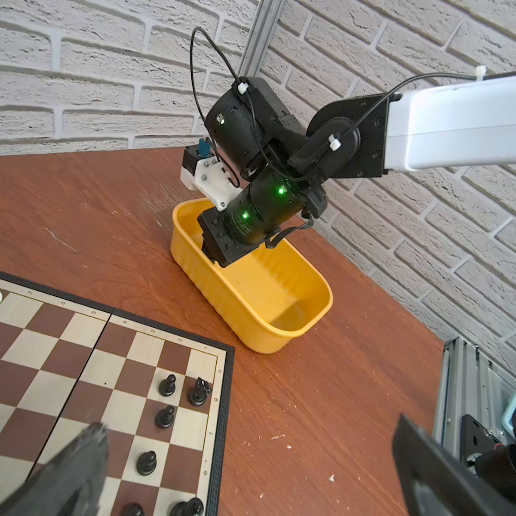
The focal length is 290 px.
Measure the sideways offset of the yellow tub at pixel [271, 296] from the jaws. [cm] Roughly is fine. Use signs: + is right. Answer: +4
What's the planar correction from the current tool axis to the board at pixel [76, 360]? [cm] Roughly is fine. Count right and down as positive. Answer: (-16, +11)
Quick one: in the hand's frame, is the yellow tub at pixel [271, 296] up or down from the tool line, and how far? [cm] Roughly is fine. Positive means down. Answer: +16
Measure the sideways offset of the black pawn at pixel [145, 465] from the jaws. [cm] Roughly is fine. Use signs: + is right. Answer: -8
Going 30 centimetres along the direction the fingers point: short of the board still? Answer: No.
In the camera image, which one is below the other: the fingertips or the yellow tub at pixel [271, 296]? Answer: The fingertips.
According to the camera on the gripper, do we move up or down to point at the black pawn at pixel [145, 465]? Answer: down
